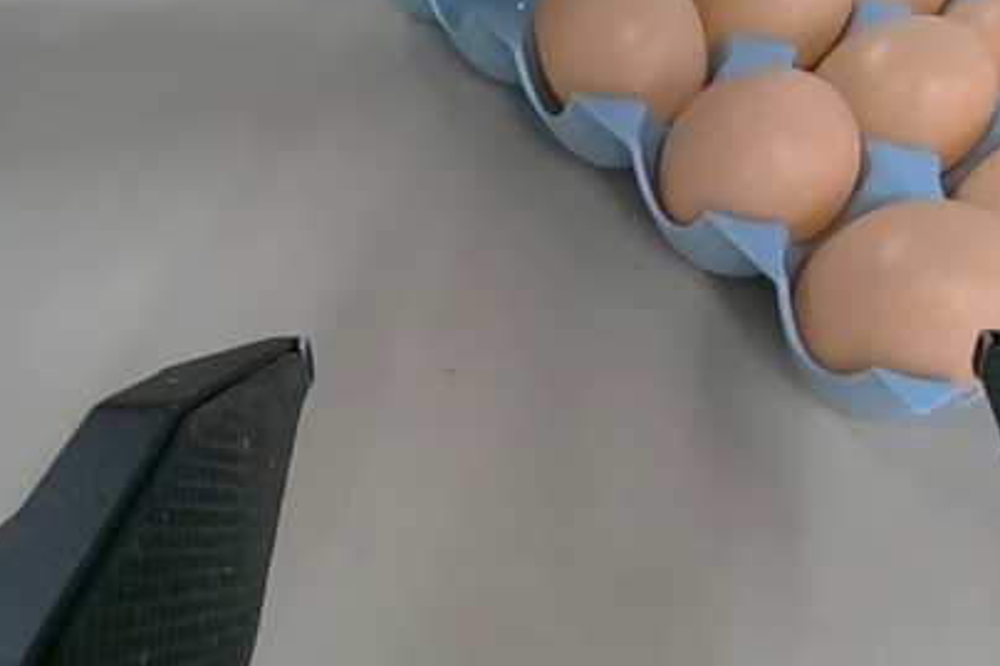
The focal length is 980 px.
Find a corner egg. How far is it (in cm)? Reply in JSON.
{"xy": [617, 28], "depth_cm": 23.8}
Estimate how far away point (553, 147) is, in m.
0.27
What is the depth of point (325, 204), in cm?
24.2
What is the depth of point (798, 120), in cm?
21.9
